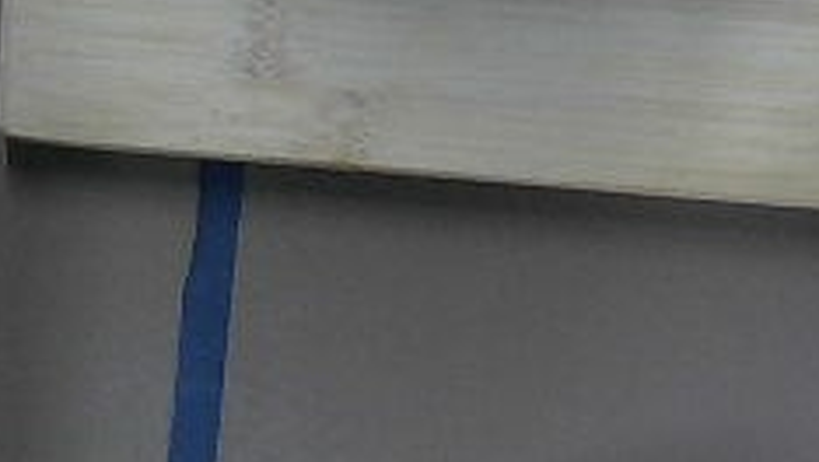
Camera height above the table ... 32 centimetres
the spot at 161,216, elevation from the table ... 0 centimetres
